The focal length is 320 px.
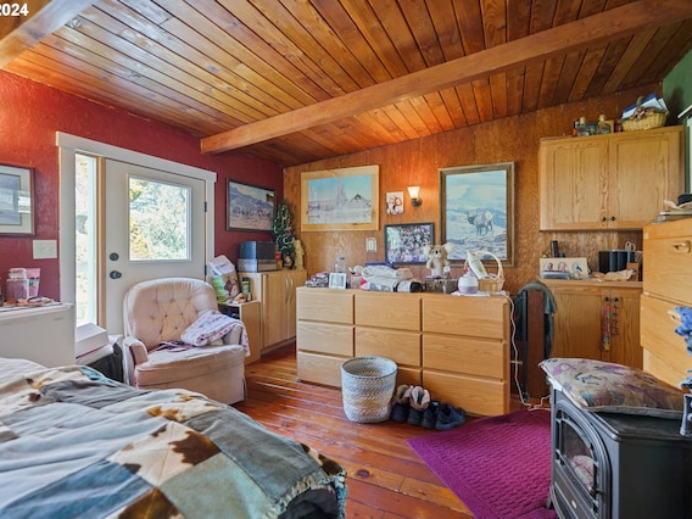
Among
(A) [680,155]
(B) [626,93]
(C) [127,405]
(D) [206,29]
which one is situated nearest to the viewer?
(C) [127,405]

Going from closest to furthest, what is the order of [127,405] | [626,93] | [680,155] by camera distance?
[127,405], [680,155], [626,93]

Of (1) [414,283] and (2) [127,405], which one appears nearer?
(2) [127,405]

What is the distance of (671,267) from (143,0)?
8.32ft

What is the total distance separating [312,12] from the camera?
5.67ft

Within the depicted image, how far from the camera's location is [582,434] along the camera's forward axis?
3.63 feet

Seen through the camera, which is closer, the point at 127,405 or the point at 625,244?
the point at 127,405

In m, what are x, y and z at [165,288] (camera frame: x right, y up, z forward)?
(-1.54, -0.25, 2.87)

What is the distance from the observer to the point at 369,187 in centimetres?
391

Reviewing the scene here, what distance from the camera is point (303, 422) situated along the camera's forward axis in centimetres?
227

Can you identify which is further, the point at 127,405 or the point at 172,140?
the point at 172,140

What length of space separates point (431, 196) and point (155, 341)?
2.98 meters

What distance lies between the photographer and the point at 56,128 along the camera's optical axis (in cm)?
239

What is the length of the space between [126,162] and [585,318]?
3.98 meters

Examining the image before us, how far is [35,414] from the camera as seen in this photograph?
82 centimetres

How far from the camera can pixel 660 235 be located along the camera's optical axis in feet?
3.96

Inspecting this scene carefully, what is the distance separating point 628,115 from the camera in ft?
8.44

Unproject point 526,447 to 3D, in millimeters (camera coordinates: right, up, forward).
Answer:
(1087, -1128, 1886)

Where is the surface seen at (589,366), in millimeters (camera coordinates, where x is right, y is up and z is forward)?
(991, -434, 1268)

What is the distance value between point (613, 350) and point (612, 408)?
1889 millimetres

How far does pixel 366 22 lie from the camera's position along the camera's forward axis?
1.82m

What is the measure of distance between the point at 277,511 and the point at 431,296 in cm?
198

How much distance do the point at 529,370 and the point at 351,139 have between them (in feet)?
9.40
